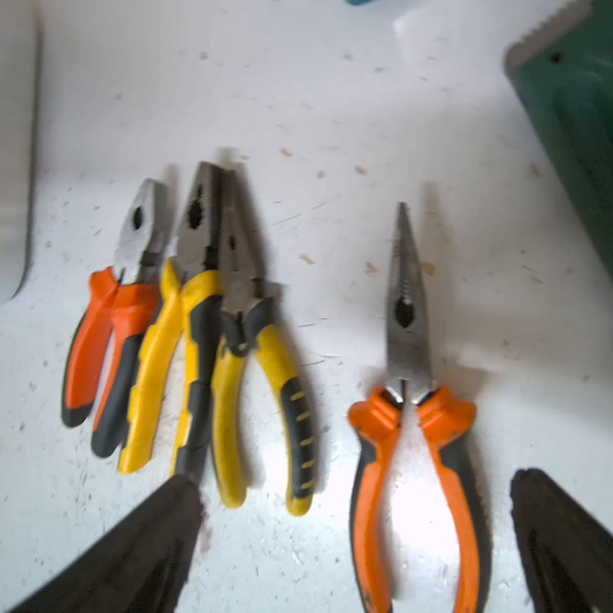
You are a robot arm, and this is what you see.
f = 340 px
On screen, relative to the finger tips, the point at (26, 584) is lower.
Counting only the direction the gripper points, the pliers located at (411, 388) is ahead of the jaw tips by 0.047 m.
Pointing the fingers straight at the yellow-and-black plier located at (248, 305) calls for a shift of 0.051 m left and 0.010 m up.
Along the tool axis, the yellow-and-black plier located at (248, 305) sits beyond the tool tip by 0.088 m.
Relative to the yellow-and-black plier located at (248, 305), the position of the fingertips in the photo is lower.
